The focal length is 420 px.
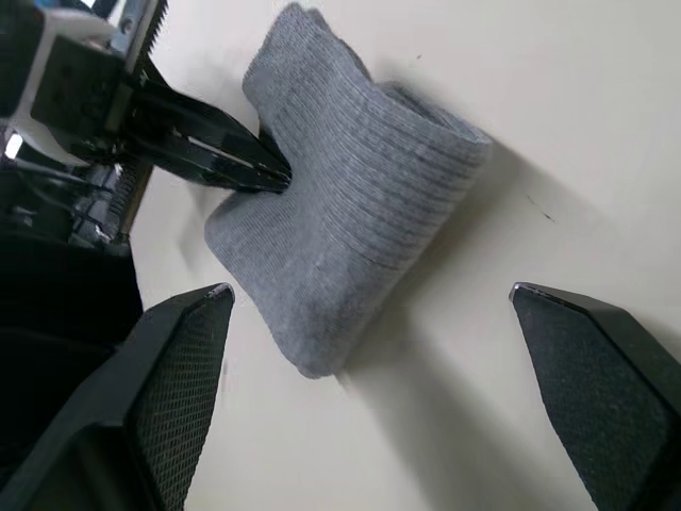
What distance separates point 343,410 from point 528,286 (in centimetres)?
6.9

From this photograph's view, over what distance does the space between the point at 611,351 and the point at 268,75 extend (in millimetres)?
134

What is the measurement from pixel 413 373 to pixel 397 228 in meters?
0.044

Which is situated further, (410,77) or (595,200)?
(410,77)

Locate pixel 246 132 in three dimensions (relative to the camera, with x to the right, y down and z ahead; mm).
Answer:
(-36, -47, 160)

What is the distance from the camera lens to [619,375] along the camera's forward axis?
64mm

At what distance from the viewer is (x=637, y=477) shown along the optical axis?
2.45 inches

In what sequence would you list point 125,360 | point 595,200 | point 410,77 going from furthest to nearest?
point 410,77, point 595,200, point 125,360

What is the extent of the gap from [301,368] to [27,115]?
0.128m

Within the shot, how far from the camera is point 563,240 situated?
97mm

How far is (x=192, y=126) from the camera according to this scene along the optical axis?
160 mm

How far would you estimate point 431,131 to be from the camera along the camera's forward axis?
3.75 inches

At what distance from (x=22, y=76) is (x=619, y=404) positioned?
0.619 feet

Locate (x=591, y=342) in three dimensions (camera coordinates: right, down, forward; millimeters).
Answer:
(43, 15, 70)

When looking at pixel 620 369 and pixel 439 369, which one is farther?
pixel 439 369

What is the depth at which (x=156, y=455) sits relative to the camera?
2.41 inches

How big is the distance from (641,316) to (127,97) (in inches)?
6.89

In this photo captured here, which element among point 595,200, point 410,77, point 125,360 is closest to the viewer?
point 125,360

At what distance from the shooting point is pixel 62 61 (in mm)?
142

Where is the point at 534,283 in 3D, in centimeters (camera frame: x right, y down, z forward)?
(4.7, 0.7, 9.9)

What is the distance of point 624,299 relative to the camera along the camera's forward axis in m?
0.088

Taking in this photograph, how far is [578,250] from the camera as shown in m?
0.095

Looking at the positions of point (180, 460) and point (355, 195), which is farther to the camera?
point (355, 195)
